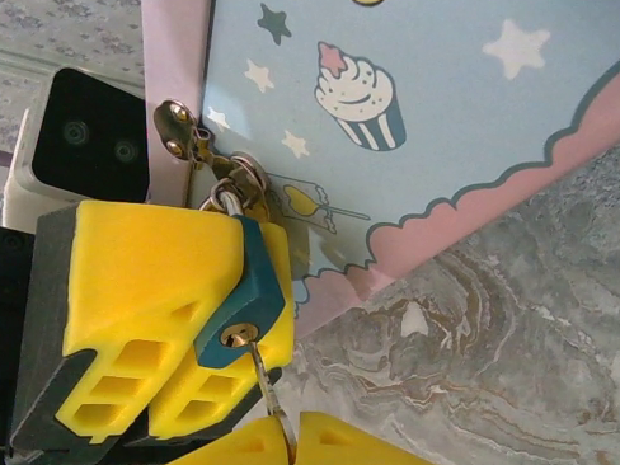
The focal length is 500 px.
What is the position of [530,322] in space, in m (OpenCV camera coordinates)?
(0.082, 0.034, 0.187)

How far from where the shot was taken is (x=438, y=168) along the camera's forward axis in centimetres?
7.8

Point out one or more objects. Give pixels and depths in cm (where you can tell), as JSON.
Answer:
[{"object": "small dark padlock", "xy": [254, 283], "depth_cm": 9.6}, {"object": "tin box", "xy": [436, 103], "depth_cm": 7.1}, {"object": "thin key", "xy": [267, 381]}, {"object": "little clasp", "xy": [179, 122], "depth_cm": 11.4}]

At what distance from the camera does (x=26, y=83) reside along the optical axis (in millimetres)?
776

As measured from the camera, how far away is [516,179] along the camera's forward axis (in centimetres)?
7.0

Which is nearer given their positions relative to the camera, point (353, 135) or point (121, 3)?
point (353, 135)

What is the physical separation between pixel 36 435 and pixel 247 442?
0.193 ft

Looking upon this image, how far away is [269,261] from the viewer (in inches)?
3.96

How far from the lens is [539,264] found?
0.188m

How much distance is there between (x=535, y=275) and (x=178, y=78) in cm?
14.8

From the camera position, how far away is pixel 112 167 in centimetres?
17.2

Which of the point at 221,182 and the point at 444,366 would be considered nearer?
the point at 221,182

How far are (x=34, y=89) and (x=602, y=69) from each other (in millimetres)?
891

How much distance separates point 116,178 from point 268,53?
0.107m

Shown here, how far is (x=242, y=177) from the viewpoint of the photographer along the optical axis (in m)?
0.115

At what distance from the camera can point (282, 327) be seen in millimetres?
113

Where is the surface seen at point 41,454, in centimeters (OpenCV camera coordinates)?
(-6.4, 5.3, 11.2)

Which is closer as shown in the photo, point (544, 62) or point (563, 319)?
point (544, 62)
